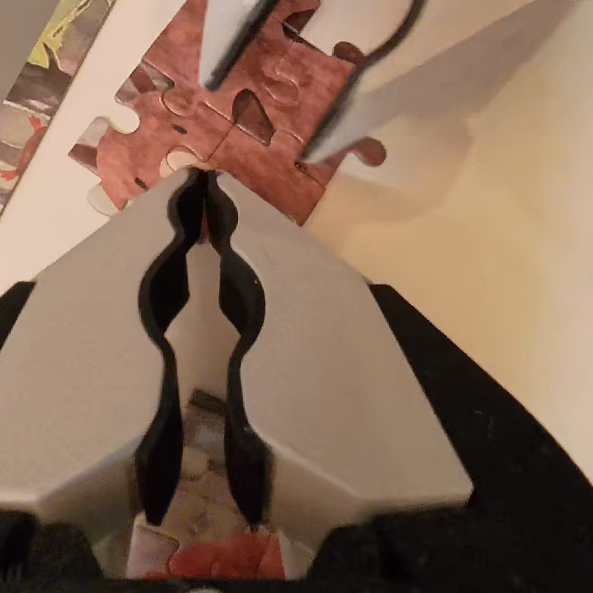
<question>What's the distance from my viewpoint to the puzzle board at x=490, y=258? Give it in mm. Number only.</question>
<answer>173</answer>
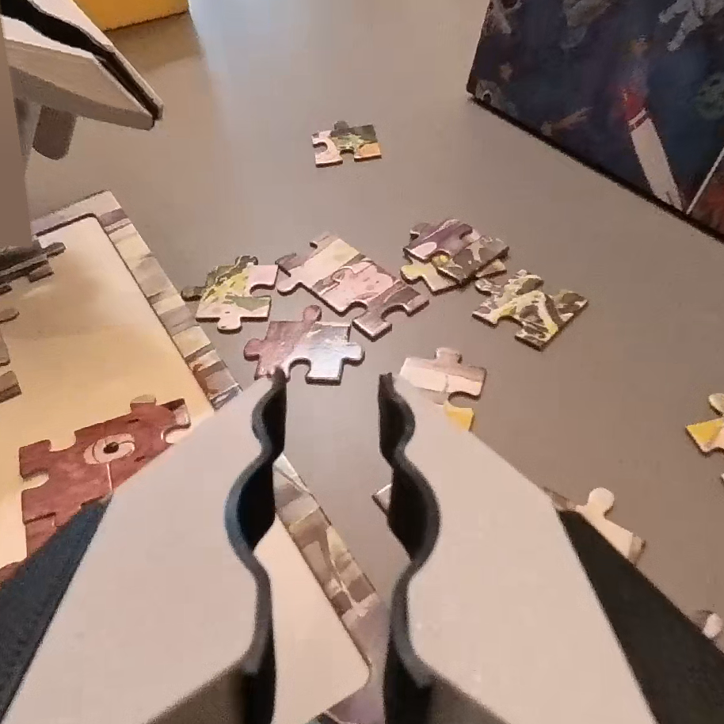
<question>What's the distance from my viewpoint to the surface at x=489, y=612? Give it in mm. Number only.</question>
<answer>74</answer>
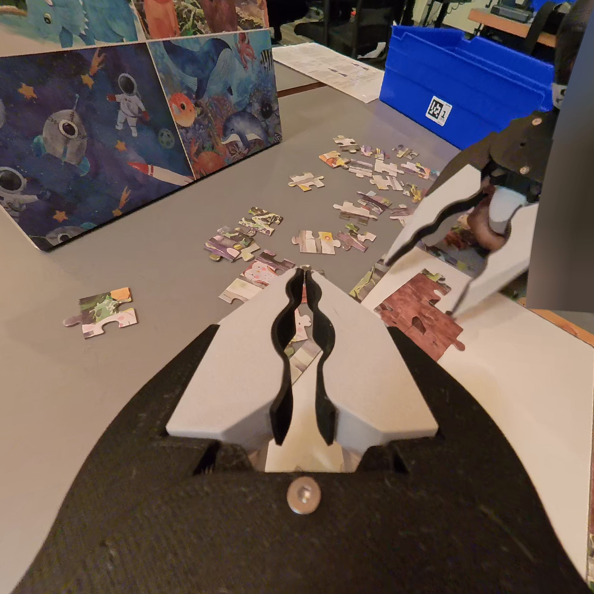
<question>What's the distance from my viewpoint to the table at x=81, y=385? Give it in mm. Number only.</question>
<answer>175</answer>
